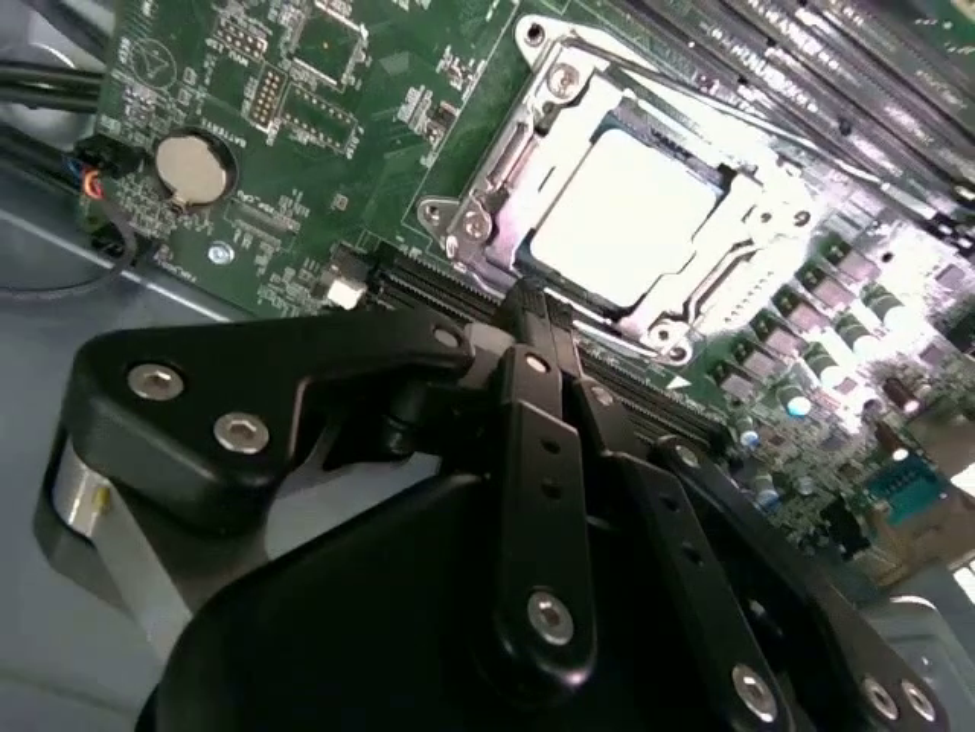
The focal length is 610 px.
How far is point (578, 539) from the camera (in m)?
0.075
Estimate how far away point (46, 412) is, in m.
0.143
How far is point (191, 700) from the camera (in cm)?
4.9
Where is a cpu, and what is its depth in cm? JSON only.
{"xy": [632, 214], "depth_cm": 17.1}
